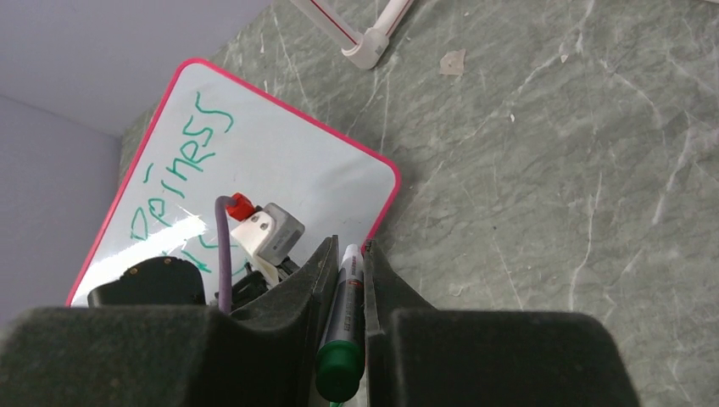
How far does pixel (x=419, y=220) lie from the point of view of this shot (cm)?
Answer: It's 40.7 cm away.
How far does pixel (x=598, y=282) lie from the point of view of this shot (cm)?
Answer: It's 30.4 cm away.
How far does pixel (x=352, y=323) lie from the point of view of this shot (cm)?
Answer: It's 9.0 cm away.
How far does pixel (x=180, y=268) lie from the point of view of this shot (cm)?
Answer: It's 26.3 cm away.
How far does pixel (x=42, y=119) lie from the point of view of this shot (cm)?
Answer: It's 81.5 cm away.
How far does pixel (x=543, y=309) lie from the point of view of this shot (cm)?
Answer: It's 32.1 cm away.
